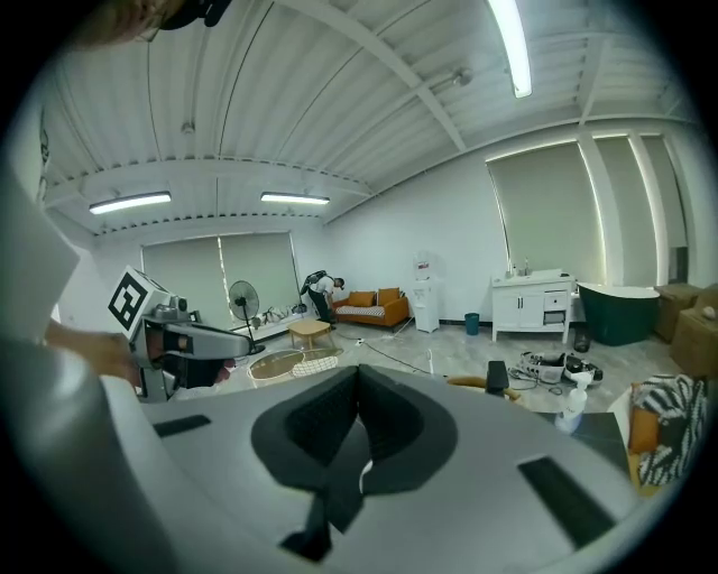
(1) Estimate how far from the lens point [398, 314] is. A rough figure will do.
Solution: 3.02 m.
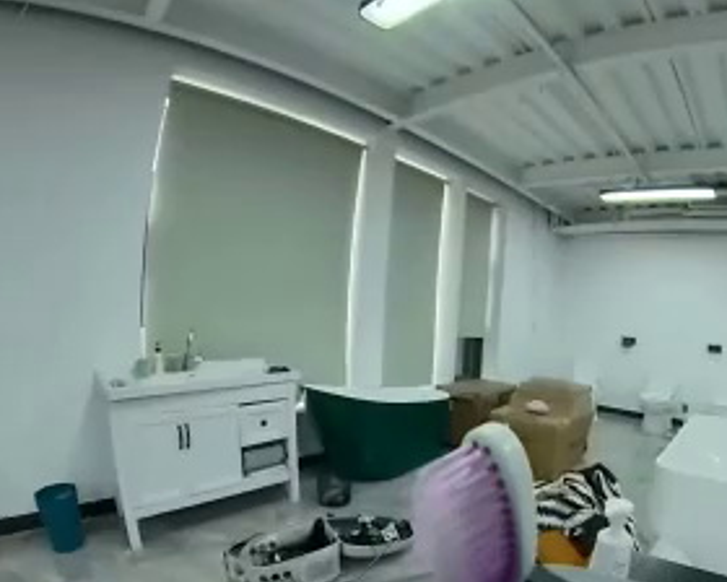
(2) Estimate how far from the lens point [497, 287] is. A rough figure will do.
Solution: 4.26 m.
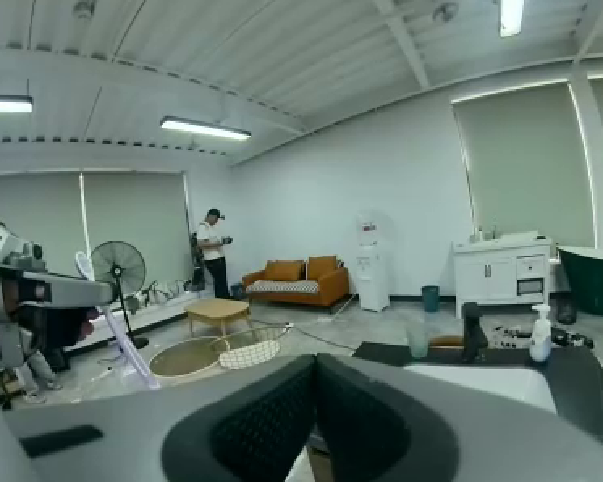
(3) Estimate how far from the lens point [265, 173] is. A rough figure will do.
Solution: 4.27 m.
